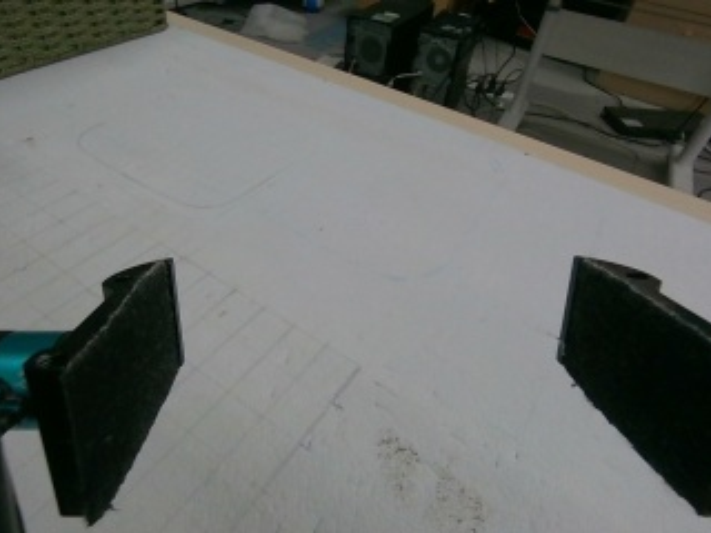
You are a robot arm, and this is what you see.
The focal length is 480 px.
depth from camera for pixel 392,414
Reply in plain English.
Measured from the camera, pixel 392,414 is 0.213m away.
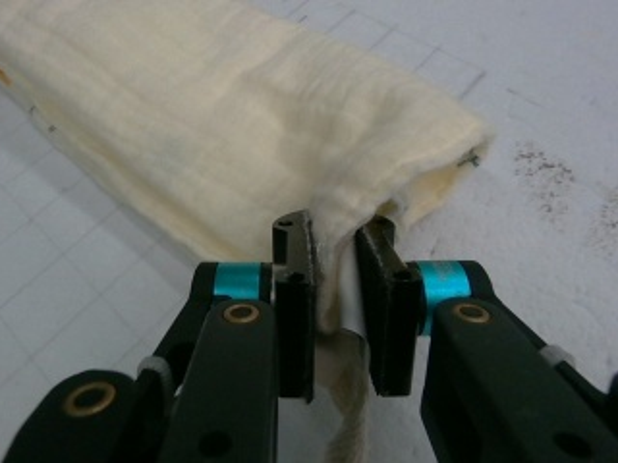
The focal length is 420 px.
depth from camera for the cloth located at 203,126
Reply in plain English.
Measured from the camera, the cloth located at 203,126 is 0.114m away.
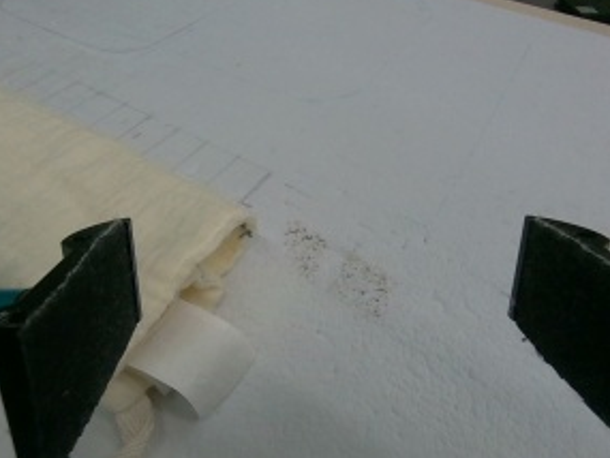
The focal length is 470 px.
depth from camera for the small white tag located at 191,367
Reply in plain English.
Measured from the camera, the small white tag located at 191,367 is 0.143m away.
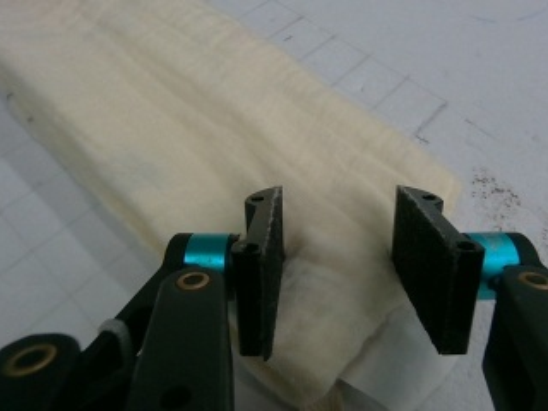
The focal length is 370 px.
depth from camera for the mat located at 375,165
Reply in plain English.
Measured from the camera, the mat located at 375,165 is 0.114m away.
